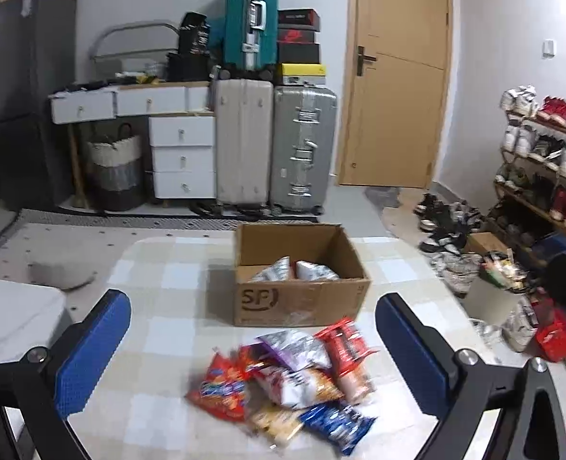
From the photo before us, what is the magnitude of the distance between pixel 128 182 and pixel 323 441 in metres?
1.90

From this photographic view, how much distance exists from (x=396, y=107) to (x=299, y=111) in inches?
46.99

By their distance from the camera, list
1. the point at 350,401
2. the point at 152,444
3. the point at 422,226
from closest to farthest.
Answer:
the point at 152,444, the point at 350,401, the point at 422,226

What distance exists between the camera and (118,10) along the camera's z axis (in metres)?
1.50

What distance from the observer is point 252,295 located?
0.50 metres

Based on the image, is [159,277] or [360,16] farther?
[360,16]

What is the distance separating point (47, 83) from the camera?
132.1cm

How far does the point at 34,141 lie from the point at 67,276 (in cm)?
102.3

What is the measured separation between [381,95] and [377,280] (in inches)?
79.90

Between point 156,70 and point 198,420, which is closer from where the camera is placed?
point 198,420

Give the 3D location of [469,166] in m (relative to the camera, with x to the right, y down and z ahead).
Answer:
(1.845, -0.570, 2.426)

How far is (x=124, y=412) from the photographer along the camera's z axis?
33.8 cm

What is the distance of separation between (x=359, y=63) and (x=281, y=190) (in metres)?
1.26

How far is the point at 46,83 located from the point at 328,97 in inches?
72.97

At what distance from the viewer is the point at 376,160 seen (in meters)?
2.49

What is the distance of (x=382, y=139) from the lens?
94.29 inches

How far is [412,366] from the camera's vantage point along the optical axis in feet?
0.29

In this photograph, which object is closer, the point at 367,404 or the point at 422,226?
the point at 367,404

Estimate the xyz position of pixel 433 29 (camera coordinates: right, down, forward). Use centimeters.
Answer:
(140.1, -171.9, 193.4)

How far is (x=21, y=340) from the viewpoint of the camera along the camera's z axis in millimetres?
483

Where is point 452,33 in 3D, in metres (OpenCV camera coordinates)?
(1.684, -1.791, 2.002)

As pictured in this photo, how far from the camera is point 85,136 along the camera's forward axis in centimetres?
164.3

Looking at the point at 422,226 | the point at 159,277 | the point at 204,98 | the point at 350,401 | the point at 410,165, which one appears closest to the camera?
the point at 350,401
